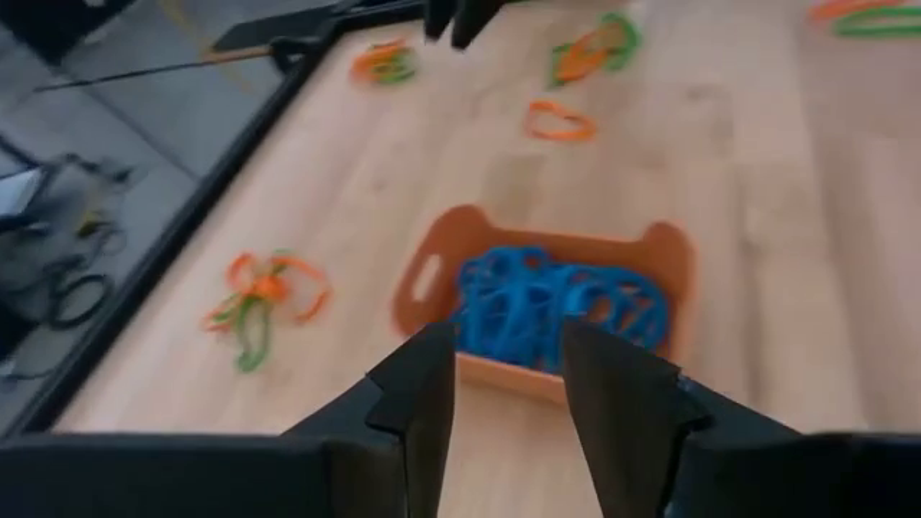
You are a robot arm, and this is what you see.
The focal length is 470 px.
In gripper-forward terms, how far away is the orange basket @ (462,238) from the tips?
[A] 19.6 centimeters
[B] 40.4 centimeters
A
